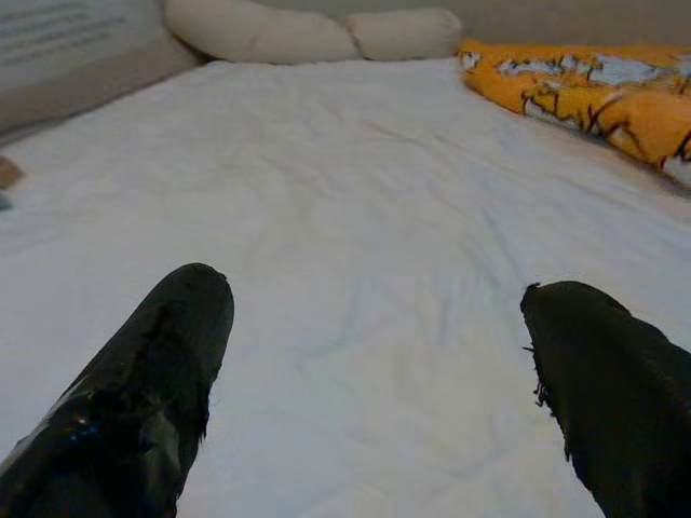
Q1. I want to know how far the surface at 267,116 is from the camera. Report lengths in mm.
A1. About 751 millimeters.

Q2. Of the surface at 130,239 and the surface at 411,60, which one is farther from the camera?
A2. The surface at 411,60.

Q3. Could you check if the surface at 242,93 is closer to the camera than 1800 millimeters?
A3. Yes.

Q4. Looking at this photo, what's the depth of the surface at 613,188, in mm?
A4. About 468 millimeters.

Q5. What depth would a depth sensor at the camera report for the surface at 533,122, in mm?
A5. About 650 millimeters.

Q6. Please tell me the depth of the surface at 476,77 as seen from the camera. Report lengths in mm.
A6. About 810 millimeters.

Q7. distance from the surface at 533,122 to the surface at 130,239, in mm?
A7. About 570 millimeters.

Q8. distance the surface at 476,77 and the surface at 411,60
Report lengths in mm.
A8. About 262 millimeters.

